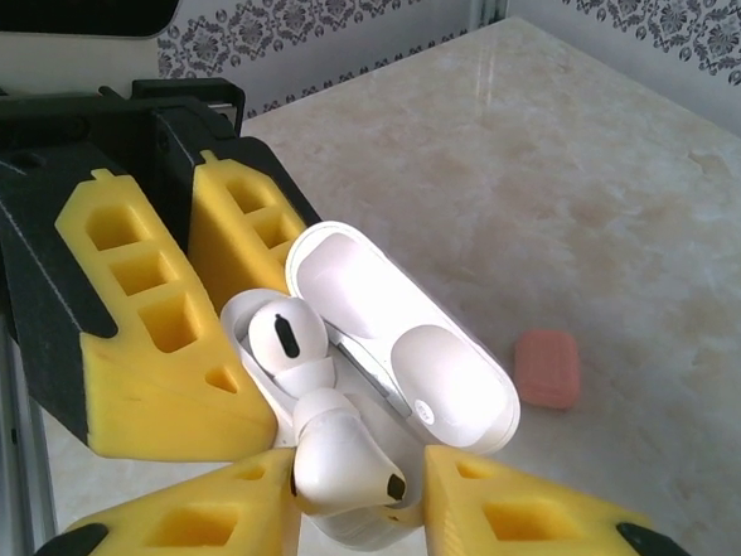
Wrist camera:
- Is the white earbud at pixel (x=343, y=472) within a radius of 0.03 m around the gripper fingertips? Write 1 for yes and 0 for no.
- 1
